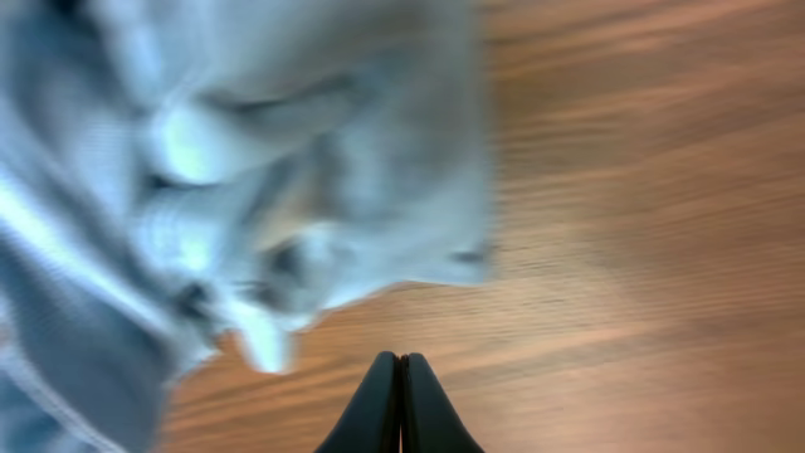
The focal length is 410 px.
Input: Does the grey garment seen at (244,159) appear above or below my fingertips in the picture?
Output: above
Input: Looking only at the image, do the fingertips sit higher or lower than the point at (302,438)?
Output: higher
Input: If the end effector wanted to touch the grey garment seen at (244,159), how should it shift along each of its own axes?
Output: 5.2 cm to the left, then 3.4 cm up, then 6.2 cm forward
